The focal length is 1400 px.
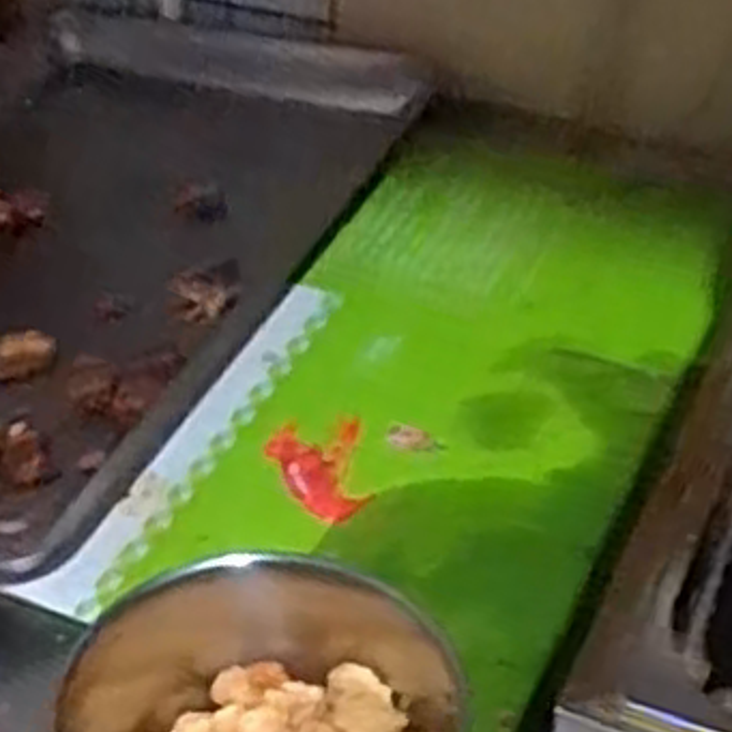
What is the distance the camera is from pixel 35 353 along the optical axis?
0.917m

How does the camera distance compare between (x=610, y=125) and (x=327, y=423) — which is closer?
(x=327, y=423)

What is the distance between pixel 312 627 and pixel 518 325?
1.059ft

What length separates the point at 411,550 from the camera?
0.715 metres

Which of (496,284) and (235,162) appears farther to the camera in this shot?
(235,162)

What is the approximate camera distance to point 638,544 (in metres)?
0.694

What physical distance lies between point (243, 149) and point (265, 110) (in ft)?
0.137

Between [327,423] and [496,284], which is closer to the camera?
[327,423]

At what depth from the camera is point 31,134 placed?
3.594 feet

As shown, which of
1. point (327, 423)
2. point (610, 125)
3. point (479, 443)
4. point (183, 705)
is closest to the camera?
point (183, 705)

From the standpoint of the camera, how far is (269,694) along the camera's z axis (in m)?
0.655

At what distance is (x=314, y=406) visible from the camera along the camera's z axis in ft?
2.908

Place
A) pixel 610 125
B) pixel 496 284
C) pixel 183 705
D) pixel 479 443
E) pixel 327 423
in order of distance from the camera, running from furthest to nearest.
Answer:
pixel 610 125 → pixel 496 284 → pixel 327 423 → pixel 479 443 → pixel 183 705

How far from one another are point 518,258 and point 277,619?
0.393 m

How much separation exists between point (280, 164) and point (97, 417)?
11.60 inches

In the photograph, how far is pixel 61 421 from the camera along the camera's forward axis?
0.855 meters

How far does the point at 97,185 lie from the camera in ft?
3.510

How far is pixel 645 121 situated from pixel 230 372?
37.5 cm

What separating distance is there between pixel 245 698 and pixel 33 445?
24.7cm

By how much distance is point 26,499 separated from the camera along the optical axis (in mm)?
806

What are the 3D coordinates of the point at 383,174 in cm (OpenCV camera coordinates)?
(1.1, -14.0, 106.2)

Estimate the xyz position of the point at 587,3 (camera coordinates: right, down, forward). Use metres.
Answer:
(0.159, -0.263, 1.078)

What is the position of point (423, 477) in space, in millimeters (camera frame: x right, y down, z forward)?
(31, 60, 752)
